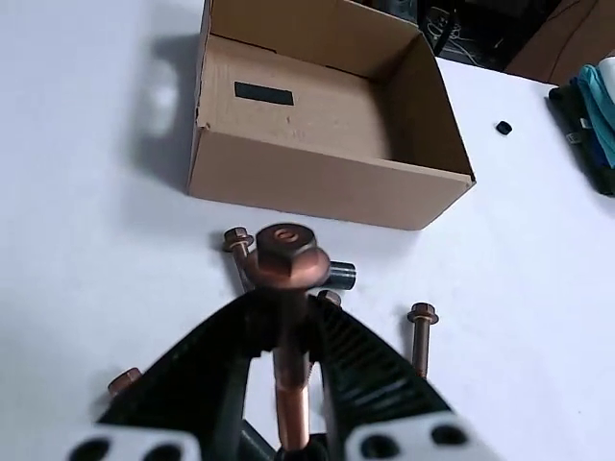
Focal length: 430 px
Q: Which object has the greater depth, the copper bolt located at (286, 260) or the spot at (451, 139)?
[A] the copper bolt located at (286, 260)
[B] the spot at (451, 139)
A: B
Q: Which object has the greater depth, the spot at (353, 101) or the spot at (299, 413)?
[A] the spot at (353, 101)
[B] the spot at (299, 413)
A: A
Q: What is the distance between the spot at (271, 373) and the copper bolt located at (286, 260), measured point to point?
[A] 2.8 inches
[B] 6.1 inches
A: B
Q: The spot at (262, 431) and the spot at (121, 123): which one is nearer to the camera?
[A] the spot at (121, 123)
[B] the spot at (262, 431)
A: B
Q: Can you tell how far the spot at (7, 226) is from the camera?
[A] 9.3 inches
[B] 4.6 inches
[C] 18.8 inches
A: A
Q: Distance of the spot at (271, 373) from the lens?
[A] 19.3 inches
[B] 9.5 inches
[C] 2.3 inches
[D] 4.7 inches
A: B
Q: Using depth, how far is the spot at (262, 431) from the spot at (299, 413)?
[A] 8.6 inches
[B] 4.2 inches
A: B
